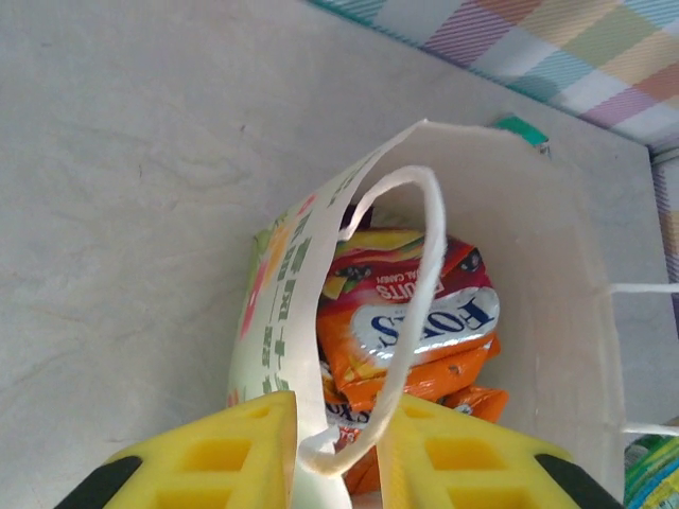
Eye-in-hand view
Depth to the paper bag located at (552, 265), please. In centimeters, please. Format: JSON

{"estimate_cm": 25}

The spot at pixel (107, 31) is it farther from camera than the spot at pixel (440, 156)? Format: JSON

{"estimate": true}

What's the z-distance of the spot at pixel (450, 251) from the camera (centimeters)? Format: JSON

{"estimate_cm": 26}

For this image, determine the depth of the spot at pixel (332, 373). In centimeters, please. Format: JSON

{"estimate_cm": 20}

